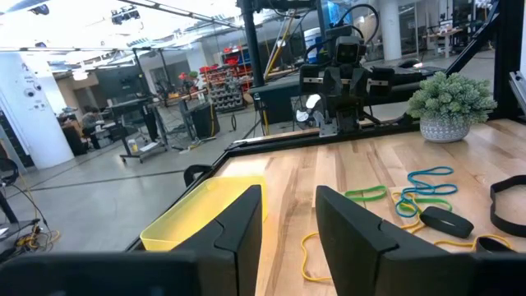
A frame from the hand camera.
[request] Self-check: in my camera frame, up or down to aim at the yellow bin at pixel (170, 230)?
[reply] down
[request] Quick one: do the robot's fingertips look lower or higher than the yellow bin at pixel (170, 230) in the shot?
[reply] higher
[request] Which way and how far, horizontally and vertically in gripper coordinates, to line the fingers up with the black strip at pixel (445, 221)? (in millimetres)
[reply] right 174 millimeters / down 105 millimeters
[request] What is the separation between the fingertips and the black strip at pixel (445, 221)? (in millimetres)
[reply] roughly 243 millimeters
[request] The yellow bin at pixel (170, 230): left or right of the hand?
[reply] left
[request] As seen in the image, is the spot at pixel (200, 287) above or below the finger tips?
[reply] below
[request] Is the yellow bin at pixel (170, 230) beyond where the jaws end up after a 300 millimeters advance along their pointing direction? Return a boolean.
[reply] false
